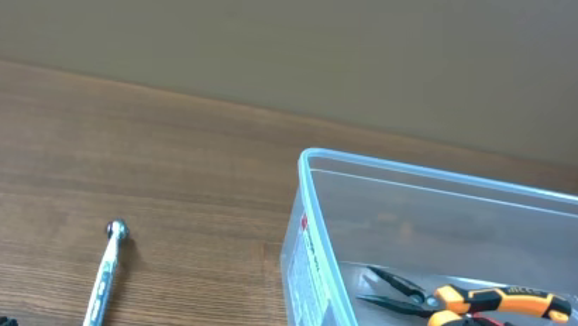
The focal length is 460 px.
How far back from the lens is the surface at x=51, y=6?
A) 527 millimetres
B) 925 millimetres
A
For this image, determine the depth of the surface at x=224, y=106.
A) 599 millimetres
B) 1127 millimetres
A
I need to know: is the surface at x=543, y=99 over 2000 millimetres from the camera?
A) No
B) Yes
A
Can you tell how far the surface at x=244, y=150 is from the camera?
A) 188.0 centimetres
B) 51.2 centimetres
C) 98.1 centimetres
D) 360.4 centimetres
B
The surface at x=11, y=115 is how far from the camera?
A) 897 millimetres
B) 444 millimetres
B
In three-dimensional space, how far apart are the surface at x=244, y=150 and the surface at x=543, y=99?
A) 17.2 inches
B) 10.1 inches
A
